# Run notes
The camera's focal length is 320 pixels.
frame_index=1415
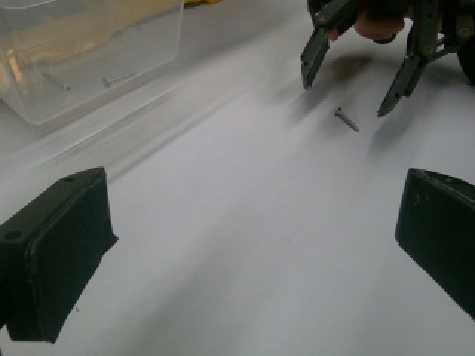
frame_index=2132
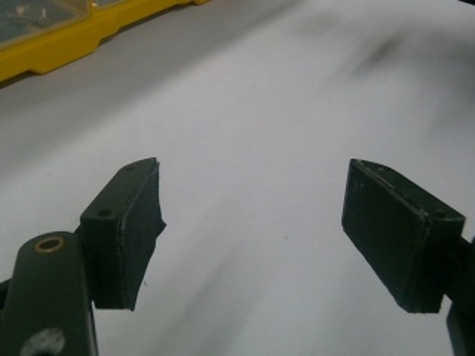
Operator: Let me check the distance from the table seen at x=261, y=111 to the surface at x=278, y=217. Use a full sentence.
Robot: distance from the table seen at x=261, y=111 to the surface at x=278, y=217 is roughly 9.5cm
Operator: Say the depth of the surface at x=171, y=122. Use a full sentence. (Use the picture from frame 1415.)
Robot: The depth at the surface at x=171, y=122 is 22.3cm.
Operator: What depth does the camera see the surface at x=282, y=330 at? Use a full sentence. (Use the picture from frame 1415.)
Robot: The depth at the surface at x=282, y=330 is 15.2cm.
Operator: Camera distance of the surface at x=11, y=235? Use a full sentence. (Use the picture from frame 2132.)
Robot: The range from the camera to the surface at x=11, y=235 is 15.4cm.
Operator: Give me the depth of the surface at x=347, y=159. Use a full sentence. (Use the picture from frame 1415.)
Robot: The z-distance from the camera to the surface at x=347, y=159 is 23.6cm.
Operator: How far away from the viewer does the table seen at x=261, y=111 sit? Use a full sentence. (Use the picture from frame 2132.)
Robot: The camera sees the table seen at x=261, y=111 at a depth of 24.9cm.
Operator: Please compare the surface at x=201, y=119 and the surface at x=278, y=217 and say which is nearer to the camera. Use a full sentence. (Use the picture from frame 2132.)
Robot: Between the surface at x=201, y=119 and the surface at x=278, y=217, the one that comes first in depth is the surface at x=278, y=217.
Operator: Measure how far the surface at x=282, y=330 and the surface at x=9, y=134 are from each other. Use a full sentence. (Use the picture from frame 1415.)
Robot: The distance separating the surface at x=282, y=330 and the surface at x=9, y=134 is roughly 19.2cm.
